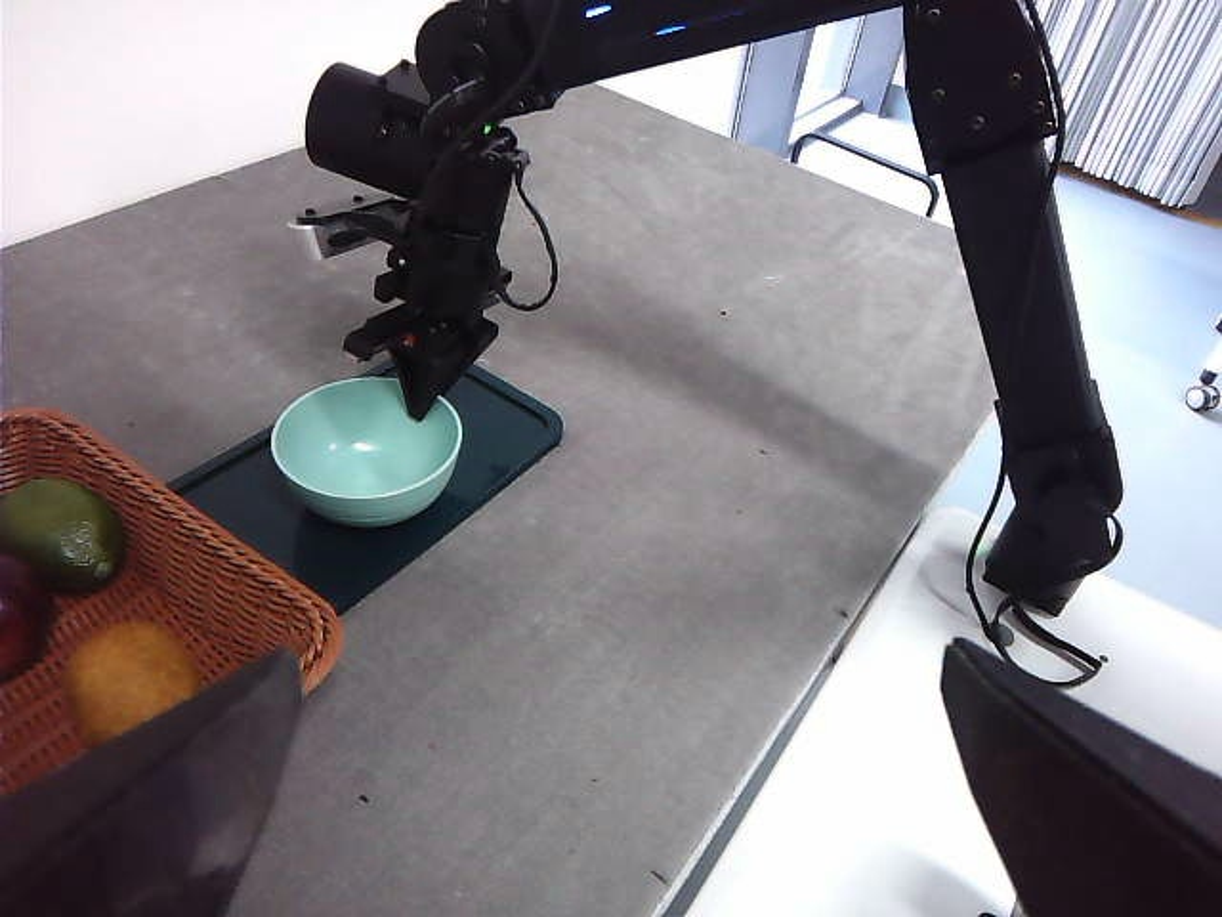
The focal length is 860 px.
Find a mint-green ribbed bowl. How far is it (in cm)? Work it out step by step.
Position in the image: (367, 449)
Endpoints: (279, 415), (447, 484)
Size in the image = sqrt((447 - 279)^2 + (484 - 415)^2) = 182 px
True size ≈ 12.1 cm
Distance from the camera = focal length * true size / size in the image = 860 * 12.1 / 182 = 57.2 cm
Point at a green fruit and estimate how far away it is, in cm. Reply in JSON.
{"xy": [58, 533], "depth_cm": 48.5}
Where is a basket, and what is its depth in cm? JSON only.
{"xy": [193, 554], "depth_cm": 49.7}
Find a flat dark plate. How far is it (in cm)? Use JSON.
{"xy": [501, 426], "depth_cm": 68.1}
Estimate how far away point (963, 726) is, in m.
0.115
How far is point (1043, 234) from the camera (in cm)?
48.6
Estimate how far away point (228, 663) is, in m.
0.498
